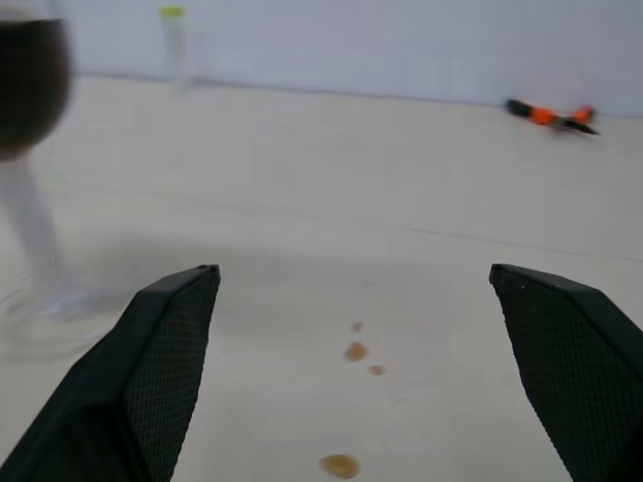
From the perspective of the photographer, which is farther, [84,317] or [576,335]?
[84,317]

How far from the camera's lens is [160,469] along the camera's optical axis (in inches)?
2.60

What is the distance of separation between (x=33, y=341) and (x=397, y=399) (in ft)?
0.607

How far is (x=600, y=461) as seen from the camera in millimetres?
65

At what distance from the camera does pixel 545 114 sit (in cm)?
53.7

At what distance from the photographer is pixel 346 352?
20.8 cm

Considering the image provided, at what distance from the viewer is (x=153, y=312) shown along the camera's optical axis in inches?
2.72

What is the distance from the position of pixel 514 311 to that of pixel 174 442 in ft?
0.249

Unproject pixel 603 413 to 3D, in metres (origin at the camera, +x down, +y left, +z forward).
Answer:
(0.027, -0.045, 0.065)

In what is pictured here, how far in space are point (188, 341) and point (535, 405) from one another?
0.071 meters

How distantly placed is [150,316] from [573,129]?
61.7 centimetres

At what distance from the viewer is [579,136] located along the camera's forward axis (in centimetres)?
52.2

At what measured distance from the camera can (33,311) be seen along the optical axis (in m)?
0.220

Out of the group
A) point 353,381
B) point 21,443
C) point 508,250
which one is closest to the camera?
point 21,443

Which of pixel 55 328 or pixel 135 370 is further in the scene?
pixel 55 328

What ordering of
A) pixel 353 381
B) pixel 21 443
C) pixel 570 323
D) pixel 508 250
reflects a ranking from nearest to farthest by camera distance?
pixel 21 443 → pixel 570 323 → pixel 353 381 → pixel 508 250

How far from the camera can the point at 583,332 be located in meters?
0.069

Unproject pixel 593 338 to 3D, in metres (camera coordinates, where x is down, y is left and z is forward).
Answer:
(0.016, -0.045, 0.067)

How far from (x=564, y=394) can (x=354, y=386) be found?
0.418 ft

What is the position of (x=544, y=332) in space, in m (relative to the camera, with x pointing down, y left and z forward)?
(0.018, -0.044, 0.081)

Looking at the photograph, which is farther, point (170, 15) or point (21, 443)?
point (170, 15)

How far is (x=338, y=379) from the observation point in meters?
0.195
